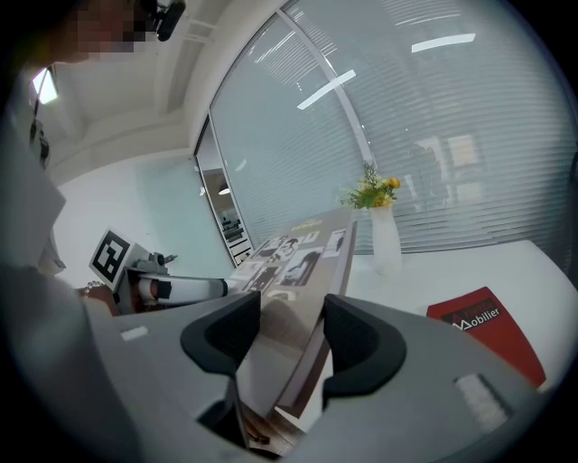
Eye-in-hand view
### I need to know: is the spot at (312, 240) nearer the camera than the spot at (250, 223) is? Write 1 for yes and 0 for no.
1

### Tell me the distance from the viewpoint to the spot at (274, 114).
0.644m

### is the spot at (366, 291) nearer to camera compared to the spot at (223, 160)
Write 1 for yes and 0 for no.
1

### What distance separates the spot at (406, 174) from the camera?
0.395m

